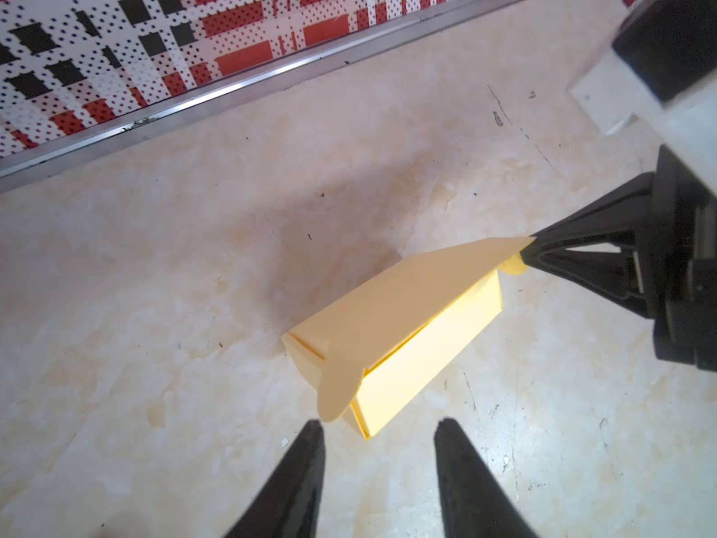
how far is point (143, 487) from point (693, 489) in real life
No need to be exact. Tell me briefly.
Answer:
57 cm
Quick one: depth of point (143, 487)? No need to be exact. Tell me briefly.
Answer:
Estimated at 26 cm.
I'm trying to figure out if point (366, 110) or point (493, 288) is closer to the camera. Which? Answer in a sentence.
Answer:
Point (493, 288) is the nearer one.
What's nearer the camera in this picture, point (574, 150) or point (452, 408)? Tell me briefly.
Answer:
Point (452, 408), by the look of it.
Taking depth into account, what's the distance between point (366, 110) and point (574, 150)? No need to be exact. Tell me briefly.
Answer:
Around 30 cm, point to point.
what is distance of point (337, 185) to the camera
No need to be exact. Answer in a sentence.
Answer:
It's 35 cm away.
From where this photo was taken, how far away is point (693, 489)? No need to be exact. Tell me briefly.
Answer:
About 32 cm from the camera.
